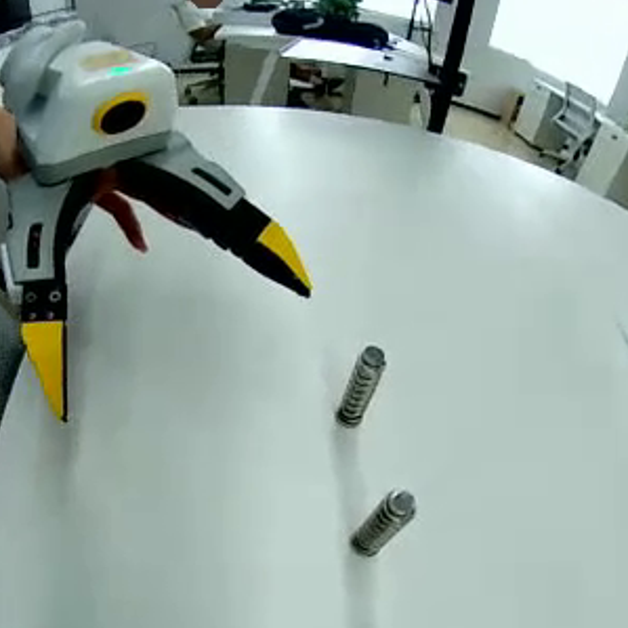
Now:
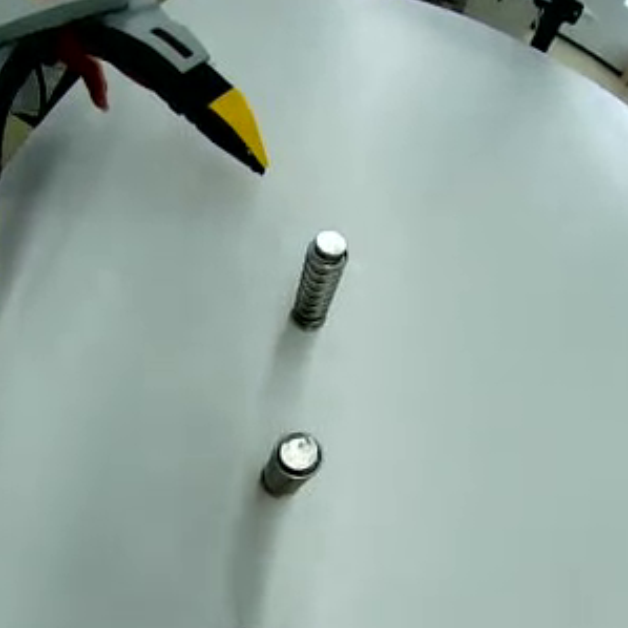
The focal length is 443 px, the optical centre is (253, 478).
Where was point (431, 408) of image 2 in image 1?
[453, 464]
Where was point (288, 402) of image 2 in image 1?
[353, 490]
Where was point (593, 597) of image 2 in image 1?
[610, 569]
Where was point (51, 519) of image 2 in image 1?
[180, 617]
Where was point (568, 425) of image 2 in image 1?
[550, 449]
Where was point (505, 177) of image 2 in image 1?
[449, 267]
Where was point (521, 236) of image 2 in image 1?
[475, 314]
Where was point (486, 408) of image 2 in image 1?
[490, 454]
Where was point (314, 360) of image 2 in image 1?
[360, 453]
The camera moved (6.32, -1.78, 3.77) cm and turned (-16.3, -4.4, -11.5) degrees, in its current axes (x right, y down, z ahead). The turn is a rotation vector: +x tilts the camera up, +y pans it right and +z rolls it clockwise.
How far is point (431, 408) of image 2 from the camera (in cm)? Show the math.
Match in image 1: (453, 464)
Lens distortion: too large to triangulate
Depth: about 19.6 cm
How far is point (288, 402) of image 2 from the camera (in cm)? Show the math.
Match in image 1: (353, 490)
Lens distortion: small
With the camera's turn undone = (353, 490) rotated by (16.3, 4.4, 11.5) degrees = (401, 386)
Disparity in x = 401 - 288 = 113 px
Pixels from centre = 401 - 253 = 148 px
Depth = (focal length * move right - pixels from centre * move ahead) / disparity = (443 * 6.32 - 148 * 3.77) / 113 = (2799.76 - 557.96) / 113 = 2241.8 / 113 = 19.8 cm
